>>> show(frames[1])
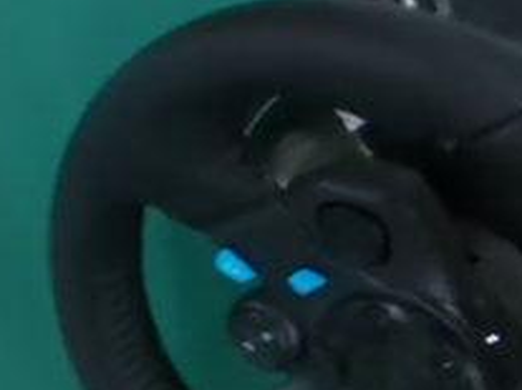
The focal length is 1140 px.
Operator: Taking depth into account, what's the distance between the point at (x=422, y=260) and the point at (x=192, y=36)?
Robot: 9.8 cm
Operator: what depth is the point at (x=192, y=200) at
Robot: 38.3 cm
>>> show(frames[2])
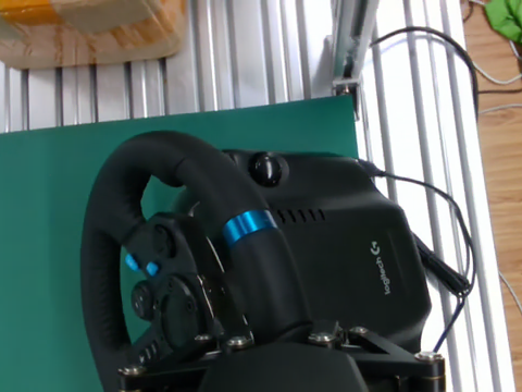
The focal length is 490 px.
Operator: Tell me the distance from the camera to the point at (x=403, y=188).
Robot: 51.4 cm
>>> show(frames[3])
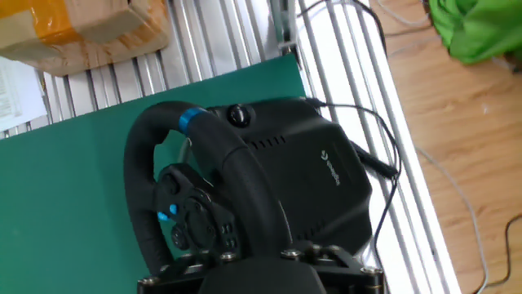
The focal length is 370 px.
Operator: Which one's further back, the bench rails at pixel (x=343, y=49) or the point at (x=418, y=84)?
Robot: the point at (x=418, y=84)
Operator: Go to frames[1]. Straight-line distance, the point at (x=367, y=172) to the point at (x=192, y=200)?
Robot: 6.0 cm
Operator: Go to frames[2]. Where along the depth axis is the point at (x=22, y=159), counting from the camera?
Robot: 55.5 cm
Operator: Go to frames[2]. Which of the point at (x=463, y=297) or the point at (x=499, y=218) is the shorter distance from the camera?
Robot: the point at (x=463, y=297)
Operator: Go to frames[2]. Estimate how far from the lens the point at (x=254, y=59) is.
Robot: 55.2 cm
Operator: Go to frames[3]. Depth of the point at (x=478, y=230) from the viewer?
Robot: 132.4 cm
